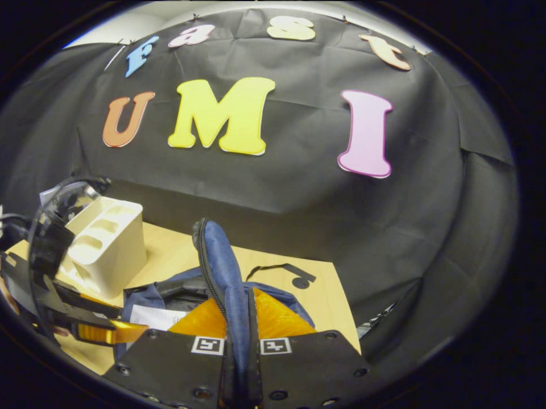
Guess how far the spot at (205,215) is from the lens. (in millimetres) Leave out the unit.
604

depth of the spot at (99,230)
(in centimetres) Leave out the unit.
29.2

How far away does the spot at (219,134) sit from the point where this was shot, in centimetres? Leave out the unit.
54.4

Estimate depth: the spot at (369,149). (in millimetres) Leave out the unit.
466

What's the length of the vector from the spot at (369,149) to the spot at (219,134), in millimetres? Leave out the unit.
452

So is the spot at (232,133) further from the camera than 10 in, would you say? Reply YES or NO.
YES

